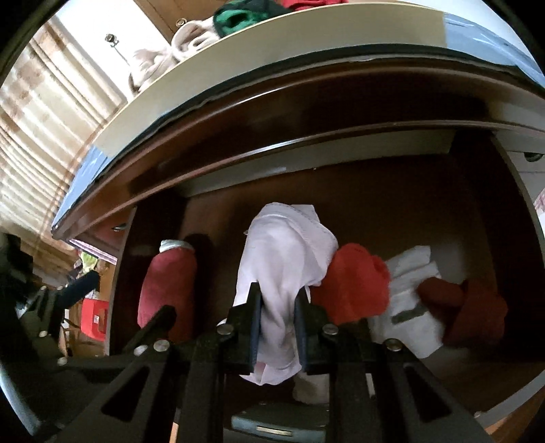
Give the depth of the point at (393, 222) relative to the camera.
7.1 inches
Give the depth of the point at (394, 242) relative to the camera.
6.8 inches
Give the depth of the point at (237, 263) relative to the camera.
9.1 inches
Give the depth of the point at (290, 287) relative to the camera.
4.4 inches
Give the depth of the point at (286, 223) relative to the camera.
5.5 inches
Give the depth of the point at (438, 186) relative to the camera.
6.8 inches
